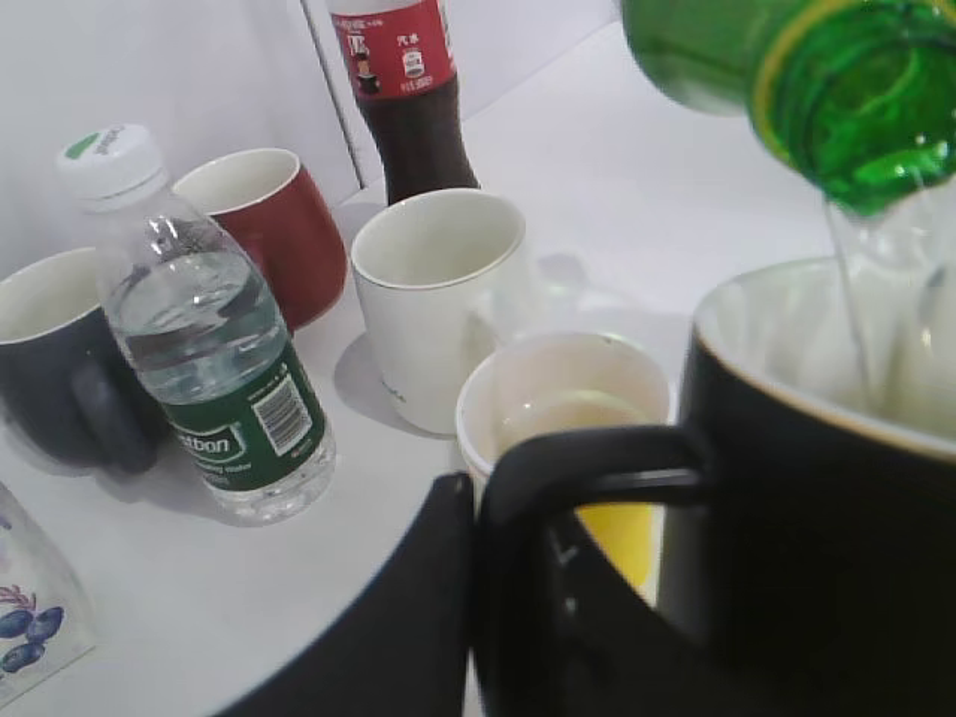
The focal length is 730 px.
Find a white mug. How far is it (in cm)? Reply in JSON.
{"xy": [433, 299], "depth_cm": 31.0}
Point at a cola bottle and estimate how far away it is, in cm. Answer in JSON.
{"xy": [411, 90], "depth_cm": 41.0}
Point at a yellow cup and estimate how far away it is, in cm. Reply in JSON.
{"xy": [575, 404], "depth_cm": 28.4}
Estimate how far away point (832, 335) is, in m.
0.126
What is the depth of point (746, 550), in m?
0.088
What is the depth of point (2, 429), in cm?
42.3
